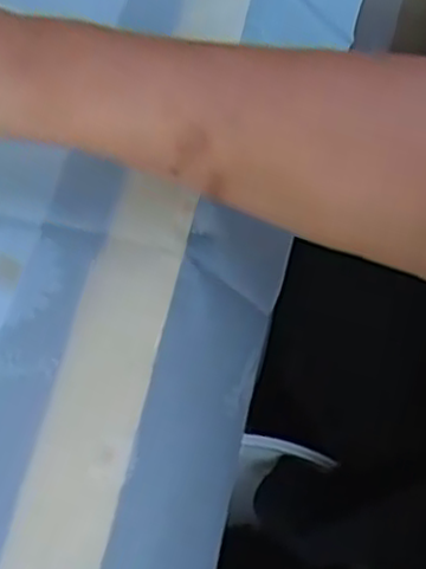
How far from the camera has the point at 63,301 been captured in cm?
36.1

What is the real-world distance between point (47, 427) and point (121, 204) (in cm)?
10.6

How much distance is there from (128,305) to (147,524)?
0.308 ft

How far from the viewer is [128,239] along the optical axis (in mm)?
372

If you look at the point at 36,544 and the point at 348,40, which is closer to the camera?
the point at 36,544

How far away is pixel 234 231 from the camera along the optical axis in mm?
389

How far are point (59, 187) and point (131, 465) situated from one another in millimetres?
134

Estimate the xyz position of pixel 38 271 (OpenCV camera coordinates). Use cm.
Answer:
(-7.6, -0.5, 36.9)

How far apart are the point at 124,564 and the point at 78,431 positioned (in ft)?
0.184

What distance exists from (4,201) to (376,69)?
17.9cm

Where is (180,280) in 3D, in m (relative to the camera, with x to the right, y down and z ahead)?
(-0.014, -0.001, 0.367)

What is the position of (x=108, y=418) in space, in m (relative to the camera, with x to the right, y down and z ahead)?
(-0.042, 0.055, 0.336)

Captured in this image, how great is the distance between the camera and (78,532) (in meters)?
0.319

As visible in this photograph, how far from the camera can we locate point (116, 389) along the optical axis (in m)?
0.342

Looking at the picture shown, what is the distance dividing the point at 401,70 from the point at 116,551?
0.226 metres

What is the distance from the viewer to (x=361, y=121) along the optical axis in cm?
32.4

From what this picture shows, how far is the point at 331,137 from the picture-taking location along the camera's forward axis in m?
0.323

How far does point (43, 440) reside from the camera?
0.333 meters

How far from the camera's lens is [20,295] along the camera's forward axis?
36.4cm
